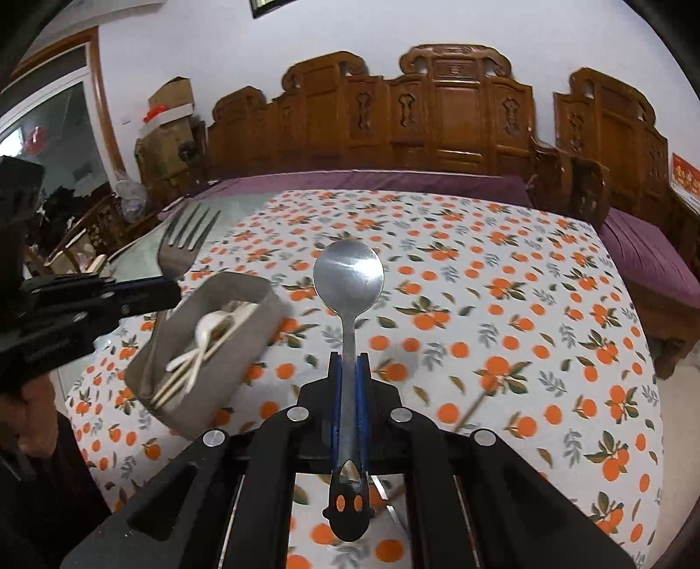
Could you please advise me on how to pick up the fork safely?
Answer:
Please hold it by its handle and keep the pointed tines facing away from people.
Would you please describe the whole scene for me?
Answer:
A black gripper holds a metal spoon over a table covered with a cloth printed with orange fruit and leaves. To the left, a fork is held above a grey container of utensils. Carved wooden seats with purple covers stand behind the table, against a white wall.
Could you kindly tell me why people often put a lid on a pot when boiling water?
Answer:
A lid traps heat and steam, so the water comes to the boil faster and uses less energy.
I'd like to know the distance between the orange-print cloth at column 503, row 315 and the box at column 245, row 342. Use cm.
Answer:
29.8
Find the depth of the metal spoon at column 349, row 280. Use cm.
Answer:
15.7
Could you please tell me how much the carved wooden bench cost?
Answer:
I'm sorry, but the price of the bench can't be told from a photo.
